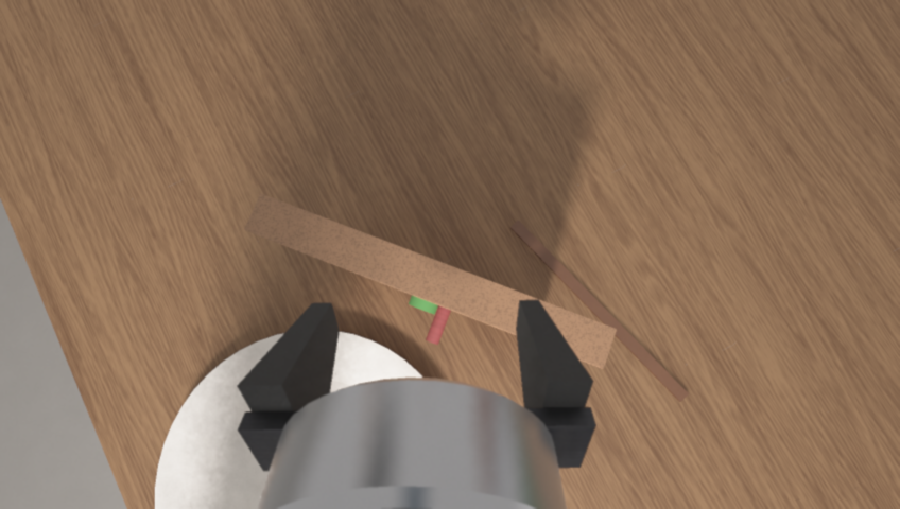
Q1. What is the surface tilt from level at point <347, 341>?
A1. 20°

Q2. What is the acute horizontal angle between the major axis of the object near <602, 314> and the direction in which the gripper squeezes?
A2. 48°

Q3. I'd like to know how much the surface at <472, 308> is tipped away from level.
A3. 0°

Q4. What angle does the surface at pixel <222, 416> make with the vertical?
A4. 73°

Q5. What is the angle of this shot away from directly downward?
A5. 8°

